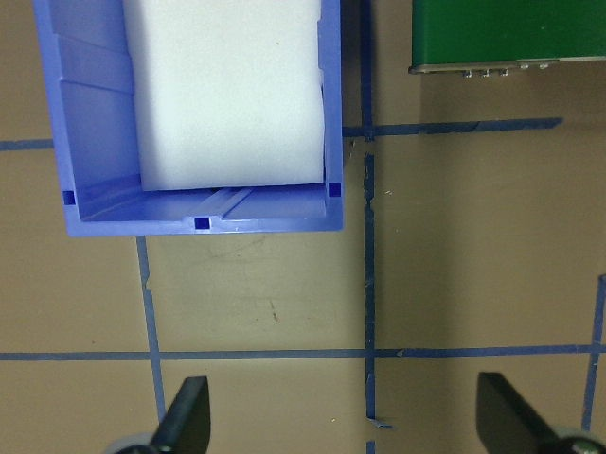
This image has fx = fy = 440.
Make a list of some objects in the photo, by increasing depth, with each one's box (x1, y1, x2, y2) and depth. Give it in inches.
- blue plastic bin: [34, 0, 344, 236]; 12.8 in
- white foam sheet: [124, 0, 324, 190]; 15.4 in

